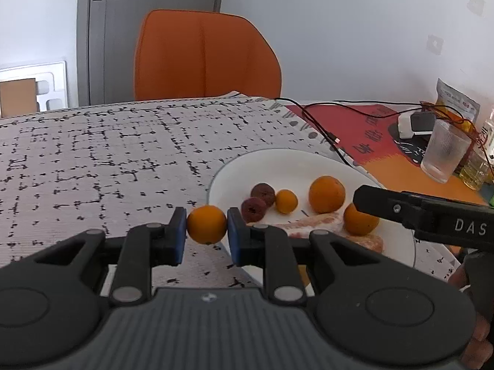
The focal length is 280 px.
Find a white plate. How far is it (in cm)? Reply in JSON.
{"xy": [292, 169], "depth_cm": 29.9}
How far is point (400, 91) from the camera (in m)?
0.702
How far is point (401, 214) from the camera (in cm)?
12.8
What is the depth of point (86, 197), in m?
0.245
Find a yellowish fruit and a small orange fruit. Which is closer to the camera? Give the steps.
Yellowish fruit: at (285, 201), depth ~ 25.6 cm
Small orange fruit: at (206, 222), depth ~ 12.7 cm
Depths: 12.7 < 25.6
Closer: small orange fruit
